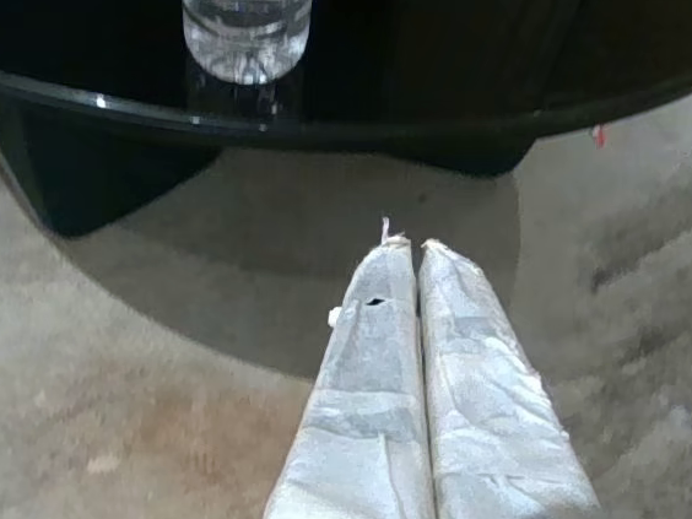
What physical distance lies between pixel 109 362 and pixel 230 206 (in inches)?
9.46

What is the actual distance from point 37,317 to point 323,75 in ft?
1.666

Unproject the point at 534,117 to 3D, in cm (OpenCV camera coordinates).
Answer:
(10.3, -7.7, 44.4)

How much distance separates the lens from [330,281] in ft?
2.916

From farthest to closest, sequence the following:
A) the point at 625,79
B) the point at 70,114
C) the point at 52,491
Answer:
the point at 52,491, the point at 625,79, the point at 70,114

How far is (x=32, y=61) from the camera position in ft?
1.371

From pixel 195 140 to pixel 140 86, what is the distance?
0.129 feet

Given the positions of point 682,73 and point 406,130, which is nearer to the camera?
point 406,130

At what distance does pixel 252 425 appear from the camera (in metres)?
0.775

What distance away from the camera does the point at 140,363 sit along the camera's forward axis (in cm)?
79.9

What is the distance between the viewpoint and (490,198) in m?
1.004

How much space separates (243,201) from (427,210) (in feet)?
0.725

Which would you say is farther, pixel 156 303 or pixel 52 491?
pixel 156 303

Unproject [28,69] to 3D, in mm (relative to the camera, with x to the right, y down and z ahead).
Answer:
(-163, -97, 415)

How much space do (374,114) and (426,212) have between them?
554 millimetres

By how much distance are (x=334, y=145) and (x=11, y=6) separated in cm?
19.5

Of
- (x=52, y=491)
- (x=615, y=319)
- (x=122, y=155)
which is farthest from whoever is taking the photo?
(x=615, y=319)

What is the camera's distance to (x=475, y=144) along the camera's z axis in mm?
440

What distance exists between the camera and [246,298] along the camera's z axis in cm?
86.3

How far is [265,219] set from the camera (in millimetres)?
932

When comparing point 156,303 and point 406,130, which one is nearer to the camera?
point 406,130

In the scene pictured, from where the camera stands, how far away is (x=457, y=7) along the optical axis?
1.631 feet

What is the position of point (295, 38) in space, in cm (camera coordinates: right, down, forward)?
(-2.7, -11.5, 42.6)
